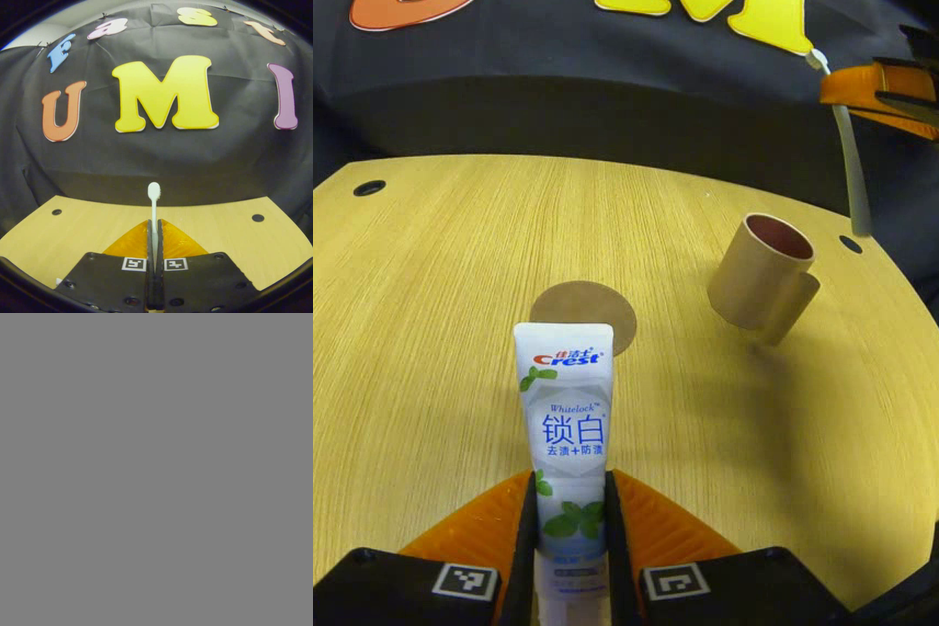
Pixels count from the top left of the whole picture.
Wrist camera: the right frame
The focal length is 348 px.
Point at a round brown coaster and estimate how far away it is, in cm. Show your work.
Pixel: (584, 312)
Edge pixels: (541, 293), (636, 330)
Span in the image = √((636 - 541)² + (330 - 293)²) = 102 px
Real span ≈ 9.0 cm
Distance from the camera = focal length × real span / span in the image = 348 × 9.0 / 102 = 30.7 cm
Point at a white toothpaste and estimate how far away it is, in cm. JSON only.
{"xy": [565, 417], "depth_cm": 12.8}
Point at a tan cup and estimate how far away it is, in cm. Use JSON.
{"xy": [762, 274], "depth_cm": 25.8}
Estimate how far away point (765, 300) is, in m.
0.273
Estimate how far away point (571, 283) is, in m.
0.312
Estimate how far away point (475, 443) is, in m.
0.211
